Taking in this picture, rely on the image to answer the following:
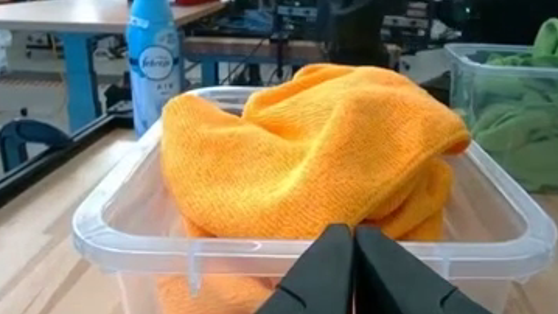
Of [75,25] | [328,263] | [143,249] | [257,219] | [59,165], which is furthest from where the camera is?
[75,25]

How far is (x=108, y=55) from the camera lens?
2.320m

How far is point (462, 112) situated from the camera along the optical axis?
62.5cm

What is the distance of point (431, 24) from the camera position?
1.807 ft

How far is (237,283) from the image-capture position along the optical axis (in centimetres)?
19.1

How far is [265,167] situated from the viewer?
24.3 cm

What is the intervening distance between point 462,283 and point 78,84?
5.868 feet

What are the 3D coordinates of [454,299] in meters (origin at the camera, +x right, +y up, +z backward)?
(0.025, -0.020, -0.069)

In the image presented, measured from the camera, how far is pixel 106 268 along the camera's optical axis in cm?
18.0

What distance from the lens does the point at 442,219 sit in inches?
10.98

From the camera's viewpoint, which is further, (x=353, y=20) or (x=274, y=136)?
(x=353, y=20)

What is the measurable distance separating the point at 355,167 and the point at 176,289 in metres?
0.091

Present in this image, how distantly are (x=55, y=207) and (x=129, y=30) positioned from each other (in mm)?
225

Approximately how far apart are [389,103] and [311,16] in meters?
0.367

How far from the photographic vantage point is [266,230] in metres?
0.208

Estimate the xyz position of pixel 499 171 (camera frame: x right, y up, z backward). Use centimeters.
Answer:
(11.0, -0.7, -24.3)

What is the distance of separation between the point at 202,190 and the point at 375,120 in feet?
0.286

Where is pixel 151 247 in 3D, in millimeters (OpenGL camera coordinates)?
(-45, -32, -181)

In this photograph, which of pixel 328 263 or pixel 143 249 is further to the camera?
pixel 143 249

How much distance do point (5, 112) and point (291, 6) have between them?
148.26 inches

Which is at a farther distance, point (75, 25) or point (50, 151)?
point (75, 25)

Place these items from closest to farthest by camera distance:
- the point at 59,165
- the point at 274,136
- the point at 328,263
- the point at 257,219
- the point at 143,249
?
the point at 328,263, the point at 143,249, the point at 257,219, the point at 274,136, the point at 59,165

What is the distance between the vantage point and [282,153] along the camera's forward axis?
0.251 m
